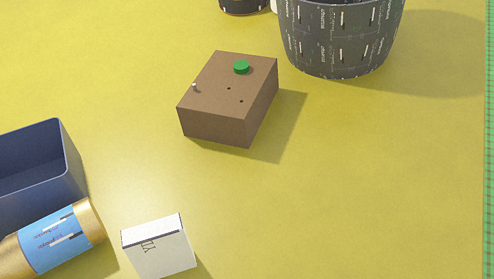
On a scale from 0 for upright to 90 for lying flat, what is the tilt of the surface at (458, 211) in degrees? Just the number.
90
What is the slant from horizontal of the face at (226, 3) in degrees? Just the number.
90
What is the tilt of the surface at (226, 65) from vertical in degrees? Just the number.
90
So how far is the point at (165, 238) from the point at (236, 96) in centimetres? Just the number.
19.4
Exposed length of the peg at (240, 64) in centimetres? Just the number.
0.7
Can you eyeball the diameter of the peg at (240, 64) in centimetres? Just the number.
1.9
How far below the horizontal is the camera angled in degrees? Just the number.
46
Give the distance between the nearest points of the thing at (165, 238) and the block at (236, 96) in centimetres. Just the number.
13.7
